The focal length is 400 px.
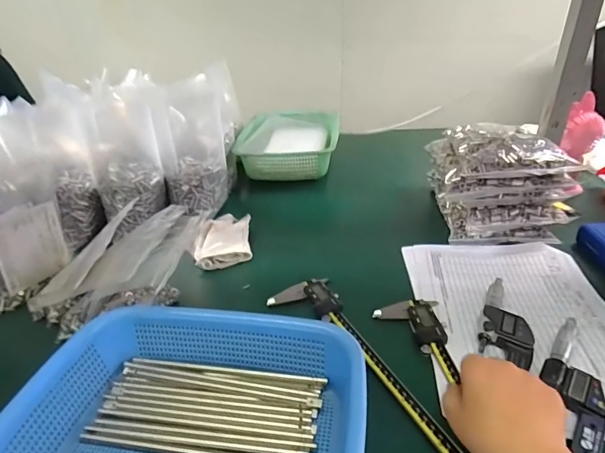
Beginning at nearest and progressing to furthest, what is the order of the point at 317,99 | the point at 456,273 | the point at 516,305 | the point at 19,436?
the point at 19,436 < the point at 516,305 < the point at 456,273 < the point at 317,99

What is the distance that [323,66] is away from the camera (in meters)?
2.559

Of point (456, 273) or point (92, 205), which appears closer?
point (456, 273)

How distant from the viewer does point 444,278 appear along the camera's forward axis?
559 millimetres

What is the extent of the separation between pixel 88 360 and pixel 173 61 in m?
1.935

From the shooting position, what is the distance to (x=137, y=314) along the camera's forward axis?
0.433 metres

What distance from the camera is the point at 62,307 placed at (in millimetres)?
538

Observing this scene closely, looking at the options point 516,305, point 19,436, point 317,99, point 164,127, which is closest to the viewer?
point 19,436

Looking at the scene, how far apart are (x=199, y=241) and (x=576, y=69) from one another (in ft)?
2.067

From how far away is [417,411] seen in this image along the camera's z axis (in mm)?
376

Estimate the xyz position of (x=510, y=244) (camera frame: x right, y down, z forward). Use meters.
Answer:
(0.317, 0.027, 0.609)

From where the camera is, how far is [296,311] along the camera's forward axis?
1.738ft

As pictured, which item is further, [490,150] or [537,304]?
[490,150]

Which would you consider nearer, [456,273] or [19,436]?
[19,436]

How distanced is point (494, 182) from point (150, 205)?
0.556 metres

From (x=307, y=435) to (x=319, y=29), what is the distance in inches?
98.68

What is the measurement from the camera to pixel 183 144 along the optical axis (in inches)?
28.14

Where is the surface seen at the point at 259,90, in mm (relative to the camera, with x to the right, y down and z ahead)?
(-257, -819, 2413)

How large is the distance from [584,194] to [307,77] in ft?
6.683

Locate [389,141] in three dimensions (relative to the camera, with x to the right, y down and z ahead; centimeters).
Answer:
(18.3, -18.0, 83.9)

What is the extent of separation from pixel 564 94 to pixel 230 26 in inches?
77.48

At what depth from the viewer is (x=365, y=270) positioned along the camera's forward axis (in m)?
0.792

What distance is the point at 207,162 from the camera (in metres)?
0.721
